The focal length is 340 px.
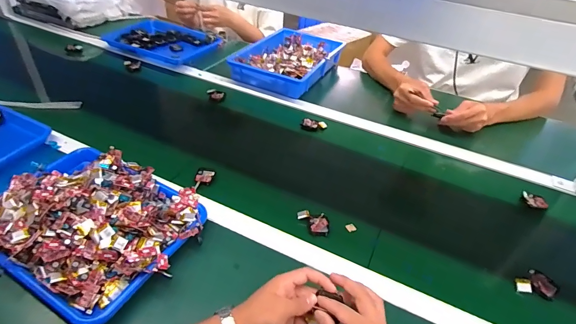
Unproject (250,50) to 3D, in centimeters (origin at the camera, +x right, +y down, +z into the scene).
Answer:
(-11.6, -34.1, 105.7)

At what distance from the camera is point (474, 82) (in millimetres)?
1031

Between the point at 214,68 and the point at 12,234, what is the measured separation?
0.732 meters

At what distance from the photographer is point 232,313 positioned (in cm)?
41.6

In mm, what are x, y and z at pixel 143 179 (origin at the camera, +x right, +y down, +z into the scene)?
(-253, 31, 590)

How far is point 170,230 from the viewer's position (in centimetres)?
53.6

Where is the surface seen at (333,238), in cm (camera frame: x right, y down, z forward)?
(7.9, 13.4, 59.4)

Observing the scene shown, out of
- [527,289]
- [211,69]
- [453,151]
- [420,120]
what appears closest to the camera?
[527,289]

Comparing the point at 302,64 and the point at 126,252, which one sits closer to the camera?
the point at 126,252

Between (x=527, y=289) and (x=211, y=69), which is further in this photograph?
(x=211, y=69)

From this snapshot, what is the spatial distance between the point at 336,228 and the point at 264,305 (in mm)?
232

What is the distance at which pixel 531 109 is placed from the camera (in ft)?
3.013

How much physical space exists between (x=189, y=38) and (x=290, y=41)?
34.2cm

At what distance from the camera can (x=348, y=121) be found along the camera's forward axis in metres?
0.840

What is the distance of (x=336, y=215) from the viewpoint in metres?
0.644

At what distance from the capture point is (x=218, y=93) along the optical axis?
0.921m

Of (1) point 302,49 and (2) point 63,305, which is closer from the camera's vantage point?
(2) point 63,305

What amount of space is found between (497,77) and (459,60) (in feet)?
0.400

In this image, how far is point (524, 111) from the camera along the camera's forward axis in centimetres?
91.5

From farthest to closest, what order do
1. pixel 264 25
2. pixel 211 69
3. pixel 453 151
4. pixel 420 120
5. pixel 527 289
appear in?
pixel 264 25 → pixel 211 69 → pixel 420 120 → pixel 453 151 → pixel 527 289

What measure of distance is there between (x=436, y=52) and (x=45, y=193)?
1.039m

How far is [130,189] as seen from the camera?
1.830ft

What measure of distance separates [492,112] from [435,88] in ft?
0.831
